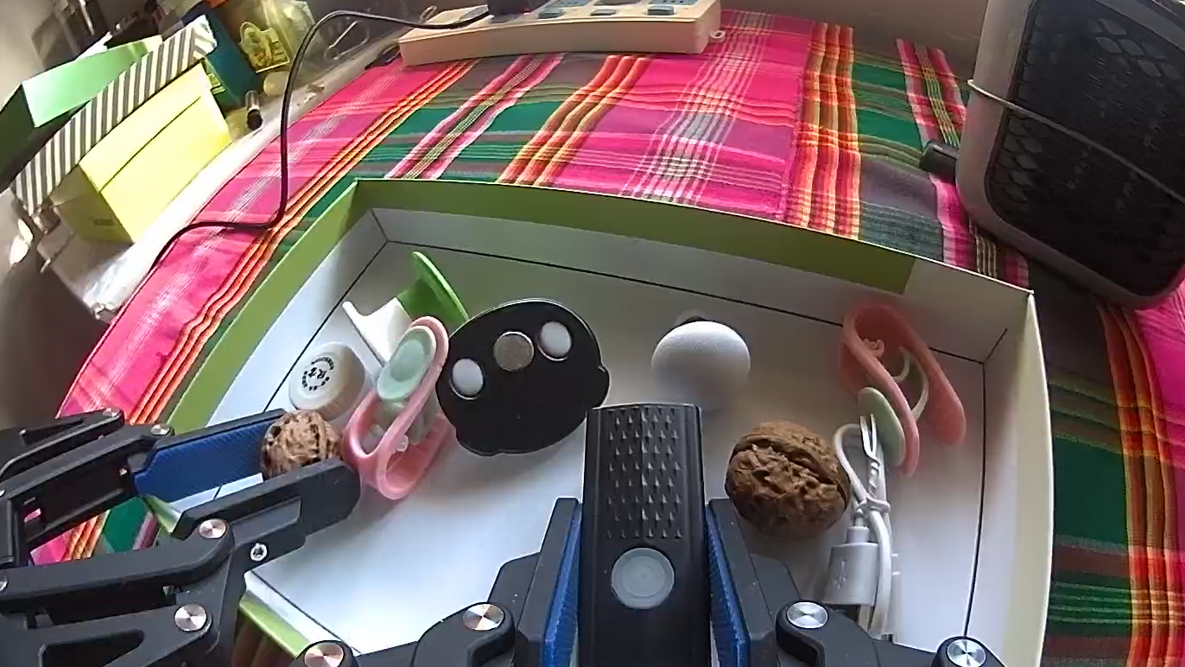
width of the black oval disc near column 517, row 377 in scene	4.5 centimeters
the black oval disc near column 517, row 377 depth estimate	13.4 centimeters
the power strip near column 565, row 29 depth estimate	30.3 centimeters
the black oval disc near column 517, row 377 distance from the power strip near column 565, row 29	29.4 centimeters
